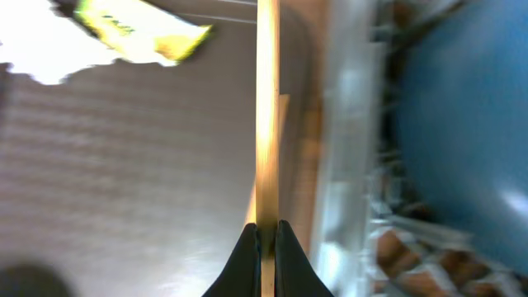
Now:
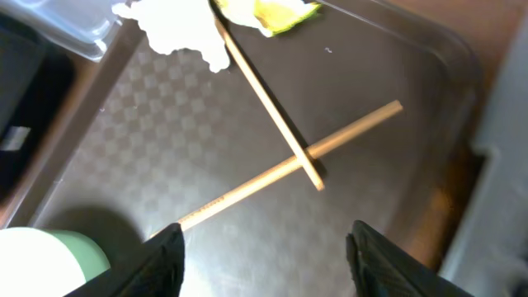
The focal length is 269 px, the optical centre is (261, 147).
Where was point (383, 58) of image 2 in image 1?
[230, 44]
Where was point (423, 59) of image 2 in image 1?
hidden
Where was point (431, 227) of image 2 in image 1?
[313, 172]
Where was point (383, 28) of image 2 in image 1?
[222, 19]
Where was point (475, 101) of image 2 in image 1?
[314, 56]
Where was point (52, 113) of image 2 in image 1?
out of view
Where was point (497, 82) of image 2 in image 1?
[327, 34]
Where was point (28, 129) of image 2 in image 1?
out of view
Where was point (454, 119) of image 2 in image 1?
[302, 76]
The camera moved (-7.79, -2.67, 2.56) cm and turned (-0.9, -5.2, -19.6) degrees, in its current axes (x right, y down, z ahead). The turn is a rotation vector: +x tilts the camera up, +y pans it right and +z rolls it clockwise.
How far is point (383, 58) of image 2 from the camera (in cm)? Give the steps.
Match in image 1: (230, 44)
Lens distortion: small
Corrected for the turn = (230, 44) rotated by (0.9, 5.2, 19.6) degrees = (291, 39)
Disparity in x = 291 − 383 = -92 px
Pixels from centre = 291 − 261 = 30 px
Depth = (focal length × move right − pixels from centre × move ahead) / disparity = (269 × (-7.79) − 30 × 2.56) / (-92) = (-2095.51 − 76.8) / (-92) = -2172.31 / (-92) = 23.6 cm
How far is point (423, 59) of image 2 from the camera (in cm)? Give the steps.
Match in image 1: hidden, so can't triangulate
Estimated depth ≈ 23.1 cm
